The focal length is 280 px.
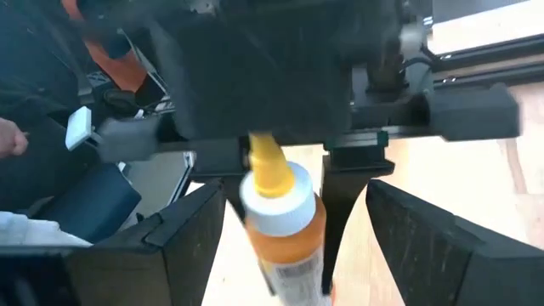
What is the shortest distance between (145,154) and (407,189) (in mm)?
309

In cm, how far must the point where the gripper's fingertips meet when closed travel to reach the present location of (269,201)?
1.5

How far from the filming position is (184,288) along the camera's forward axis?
0.237ft

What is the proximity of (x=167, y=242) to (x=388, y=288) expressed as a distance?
288 mm

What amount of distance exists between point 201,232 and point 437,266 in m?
0.064

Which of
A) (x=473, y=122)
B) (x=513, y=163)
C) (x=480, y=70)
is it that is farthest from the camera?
(x=480, y=70)

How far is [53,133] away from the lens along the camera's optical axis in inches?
47.55

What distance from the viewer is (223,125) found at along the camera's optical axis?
2.96 inches

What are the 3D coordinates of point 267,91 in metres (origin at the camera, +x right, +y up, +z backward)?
(-0.001, 0.016, -0.070)

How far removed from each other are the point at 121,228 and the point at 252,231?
125.9cm

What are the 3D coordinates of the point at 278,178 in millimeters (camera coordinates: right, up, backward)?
(3, -9, -96)

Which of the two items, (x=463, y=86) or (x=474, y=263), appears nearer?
(x=474, y=263)

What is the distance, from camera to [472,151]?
1.077 ft

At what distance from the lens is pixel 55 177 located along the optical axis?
1299mm

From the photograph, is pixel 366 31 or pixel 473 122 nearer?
pixel 366 31

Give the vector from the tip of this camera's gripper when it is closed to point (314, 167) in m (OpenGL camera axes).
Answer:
(0.056, -0.004, -0.307)

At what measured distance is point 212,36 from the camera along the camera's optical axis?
0.214 ft

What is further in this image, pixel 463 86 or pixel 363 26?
pixel 463 86

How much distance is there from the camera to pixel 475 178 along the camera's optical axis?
0.308 metres

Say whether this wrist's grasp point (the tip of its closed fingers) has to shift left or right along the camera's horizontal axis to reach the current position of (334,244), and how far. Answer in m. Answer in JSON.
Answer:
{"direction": "right", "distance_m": 0.021}

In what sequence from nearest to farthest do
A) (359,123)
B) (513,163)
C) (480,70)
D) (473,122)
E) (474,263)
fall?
(474,263), (473,122), (359,123), (513,163), (480,70)

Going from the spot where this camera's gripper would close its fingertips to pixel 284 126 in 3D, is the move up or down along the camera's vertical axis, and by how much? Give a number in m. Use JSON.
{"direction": "up", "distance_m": 0.026}

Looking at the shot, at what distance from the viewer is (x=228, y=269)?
376 millimetres

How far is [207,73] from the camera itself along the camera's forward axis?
0.227 feet

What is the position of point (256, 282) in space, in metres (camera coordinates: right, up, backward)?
(-0.018, -0.164, -0.347)

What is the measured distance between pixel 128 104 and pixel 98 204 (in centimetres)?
70.9

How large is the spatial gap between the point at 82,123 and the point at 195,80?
49.76 inches
